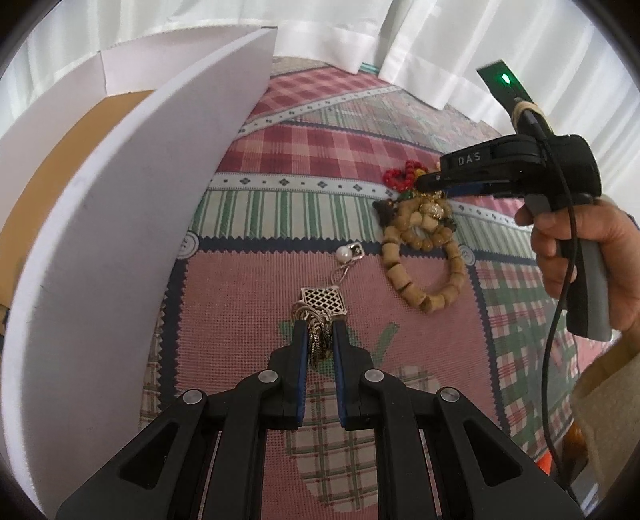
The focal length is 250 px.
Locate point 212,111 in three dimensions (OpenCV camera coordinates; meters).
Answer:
(-0.075, -0.110, 0.140)

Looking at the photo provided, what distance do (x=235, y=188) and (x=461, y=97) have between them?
0.56 metres

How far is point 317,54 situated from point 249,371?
1.776 ft

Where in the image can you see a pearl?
(343, 253)

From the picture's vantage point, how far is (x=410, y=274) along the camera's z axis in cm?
18.6

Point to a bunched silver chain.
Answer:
(317, 344)

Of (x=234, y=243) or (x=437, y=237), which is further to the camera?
(x=437, y=237)

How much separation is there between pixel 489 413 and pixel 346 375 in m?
0.17

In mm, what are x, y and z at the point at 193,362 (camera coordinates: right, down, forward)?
(-74, 58, 125)

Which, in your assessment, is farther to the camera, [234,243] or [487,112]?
[487,112]

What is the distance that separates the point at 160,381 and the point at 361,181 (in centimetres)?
22.8

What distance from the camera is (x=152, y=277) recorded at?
0.392ft

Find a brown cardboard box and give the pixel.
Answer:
(51, 168)

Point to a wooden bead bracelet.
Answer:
(420, 259)

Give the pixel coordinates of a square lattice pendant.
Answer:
(324,301)

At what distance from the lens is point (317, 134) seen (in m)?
0.24

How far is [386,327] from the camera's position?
0.16 meters

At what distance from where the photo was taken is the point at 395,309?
0.17m

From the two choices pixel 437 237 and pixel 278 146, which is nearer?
pixel 437 237

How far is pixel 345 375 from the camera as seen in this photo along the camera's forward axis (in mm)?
76

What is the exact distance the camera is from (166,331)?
0.422ft

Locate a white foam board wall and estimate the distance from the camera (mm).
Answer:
(120, 239), 81 mm

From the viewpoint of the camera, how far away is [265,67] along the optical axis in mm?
224
